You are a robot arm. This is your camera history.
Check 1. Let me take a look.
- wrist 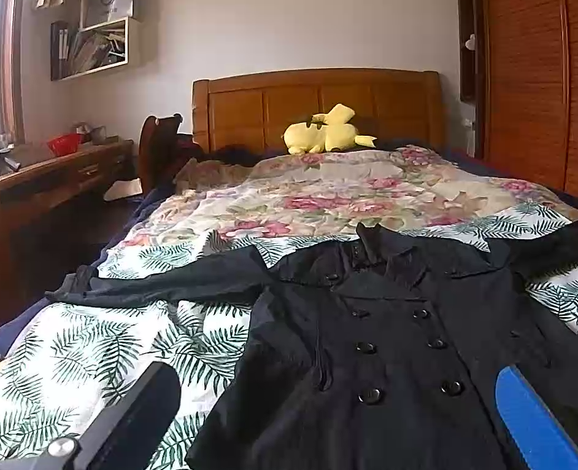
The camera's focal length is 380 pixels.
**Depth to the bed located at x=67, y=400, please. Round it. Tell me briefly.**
That's 0.4 m.

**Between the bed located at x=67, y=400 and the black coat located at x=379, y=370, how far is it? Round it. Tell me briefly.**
roughly 0.4 m

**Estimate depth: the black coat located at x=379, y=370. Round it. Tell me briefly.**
I'd estimate 0.4 m.

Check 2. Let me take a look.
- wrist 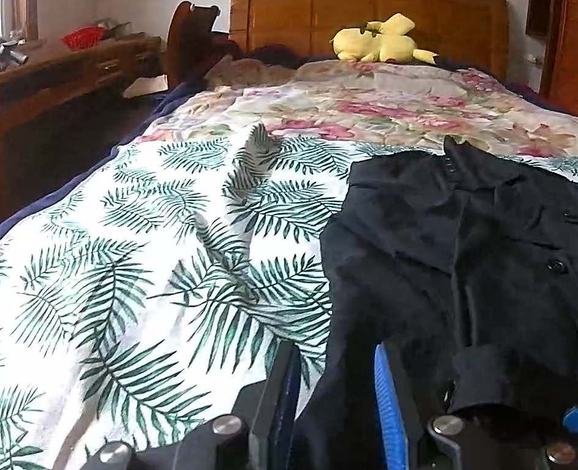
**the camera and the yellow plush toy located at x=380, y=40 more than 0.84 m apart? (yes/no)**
yes

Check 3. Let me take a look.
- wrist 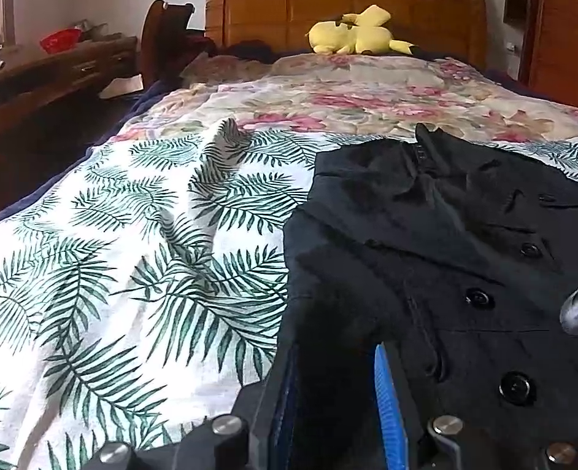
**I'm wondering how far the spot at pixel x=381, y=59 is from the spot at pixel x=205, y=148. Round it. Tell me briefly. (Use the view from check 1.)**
1.1 m

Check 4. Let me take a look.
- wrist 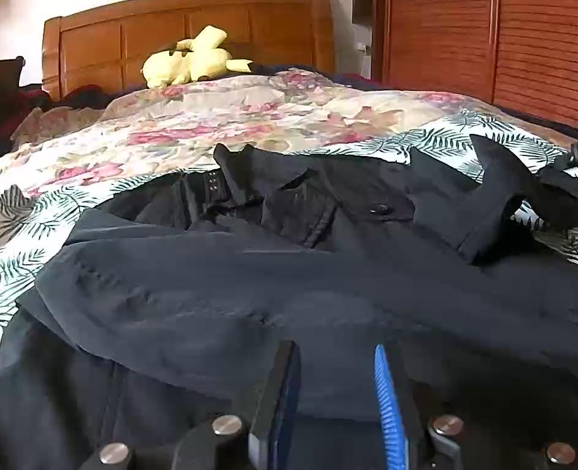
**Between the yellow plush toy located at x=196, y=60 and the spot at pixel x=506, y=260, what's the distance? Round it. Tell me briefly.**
approx 1.5 m

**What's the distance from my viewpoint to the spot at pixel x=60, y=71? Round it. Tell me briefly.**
The depth is 1.4 m.

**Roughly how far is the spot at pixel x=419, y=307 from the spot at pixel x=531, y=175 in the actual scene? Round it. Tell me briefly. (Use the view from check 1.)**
approx 1.2 m

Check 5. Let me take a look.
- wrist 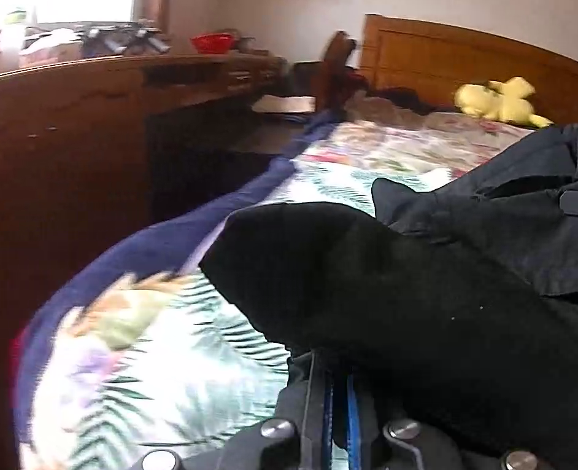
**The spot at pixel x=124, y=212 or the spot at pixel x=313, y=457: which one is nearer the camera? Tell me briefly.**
the spot at pixel x=313, y=457

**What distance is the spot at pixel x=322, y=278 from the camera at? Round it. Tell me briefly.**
0.1 m, roughly.

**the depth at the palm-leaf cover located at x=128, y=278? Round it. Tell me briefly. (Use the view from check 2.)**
Maybe 0.3 m.

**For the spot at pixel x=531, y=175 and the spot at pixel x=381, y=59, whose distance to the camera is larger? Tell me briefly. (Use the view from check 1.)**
Probably the spot at pixel x=381, y=59.

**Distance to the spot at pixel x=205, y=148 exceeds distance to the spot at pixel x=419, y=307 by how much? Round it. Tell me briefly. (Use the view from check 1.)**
Something like 1.5 m.

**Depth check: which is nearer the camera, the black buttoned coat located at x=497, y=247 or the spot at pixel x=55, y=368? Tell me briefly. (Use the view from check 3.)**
The spot at pixel x=55, y=368, by the look of it.

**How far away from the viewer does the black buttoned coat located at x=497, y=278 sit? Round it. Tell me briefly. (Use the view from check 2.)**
It's roughly 0.3 m from the lens.

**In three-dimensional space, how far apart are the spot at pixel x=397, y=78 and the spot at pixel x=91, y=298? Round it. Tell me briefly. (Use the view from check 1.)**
Around 2.0 m, point to point.

